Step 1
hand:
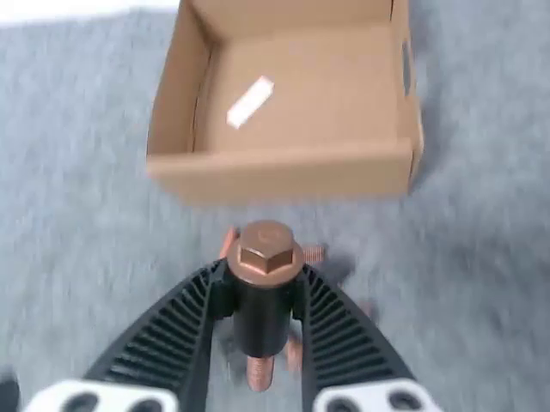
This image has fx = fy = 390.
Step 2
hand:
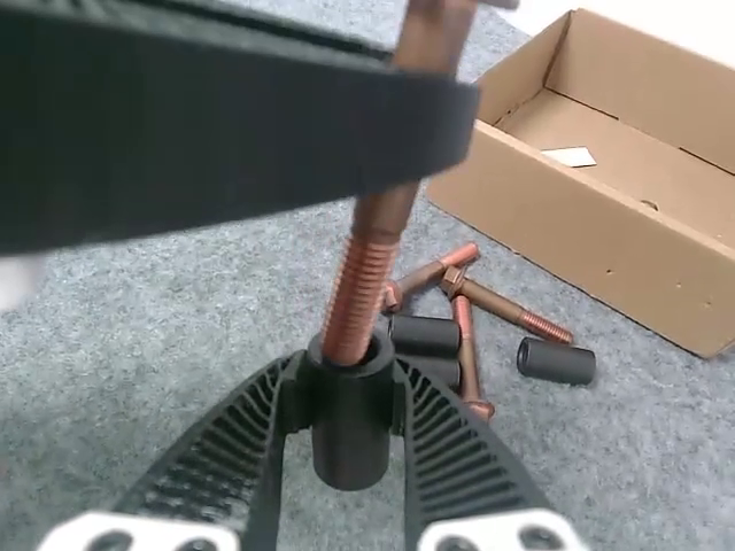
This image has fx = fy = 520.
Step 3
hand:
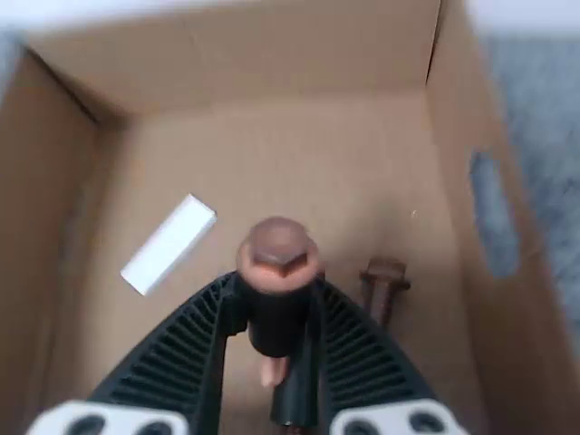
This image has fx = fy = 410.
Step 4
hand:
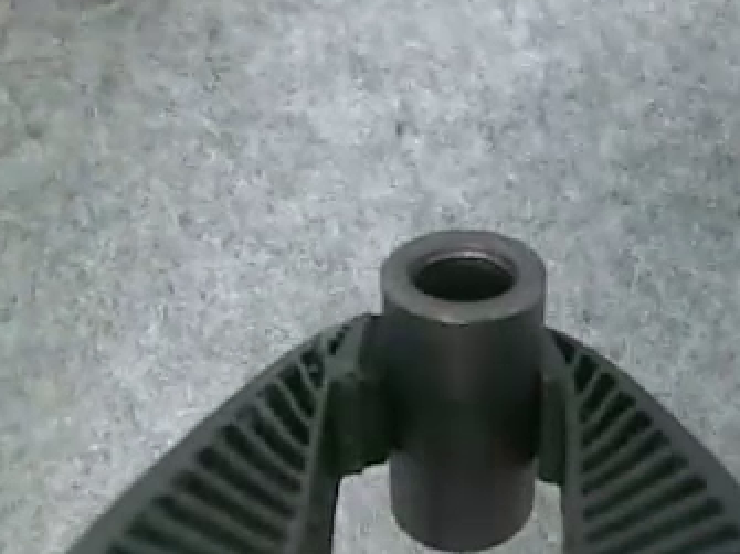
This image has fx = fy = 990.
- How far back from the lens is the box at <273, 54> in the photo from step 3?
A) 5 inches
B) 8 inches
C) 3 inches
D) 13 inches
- B)
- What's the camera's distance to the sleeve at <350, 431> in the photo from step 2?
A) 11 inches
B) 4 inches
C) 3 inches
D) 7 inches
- B)
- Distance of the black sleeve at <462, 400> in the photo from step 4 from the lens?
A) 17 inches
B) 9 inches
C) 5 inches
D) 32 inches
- C)
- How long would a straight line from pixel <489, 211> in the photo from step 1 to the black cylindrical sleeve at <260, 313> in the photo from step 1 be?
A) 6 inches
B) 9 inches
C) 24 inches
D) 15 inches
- B)
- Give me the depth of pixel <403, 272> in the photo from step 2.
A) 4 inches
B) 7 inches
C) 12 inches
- C)
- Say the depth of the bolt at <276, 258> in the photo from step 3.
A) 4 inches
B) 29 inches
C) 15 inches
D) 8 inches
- A)
